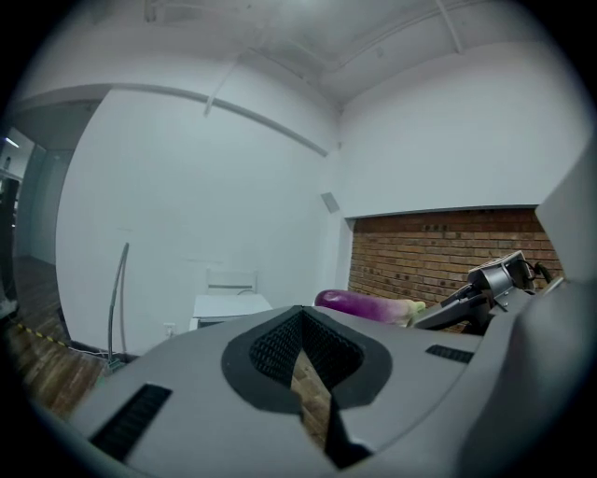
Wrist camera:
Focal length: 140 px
Operator: Which of the surface at <215, 268> and the surface at <298, 322> is at the greater distance from the camera?
Robot: the surface at <215, 268>
Operator: From where this photo was taken, how far away is the surface at <251, 109> in centimeters?
Robot: 88 cm
Operator: Give me the depth of the surface at <370, 288>. Answer in centimeters.
Robot: 121 cm
Operator: How far does the camera sit from the surface at <173, 260> in centimeters?
Robot: 70 cm
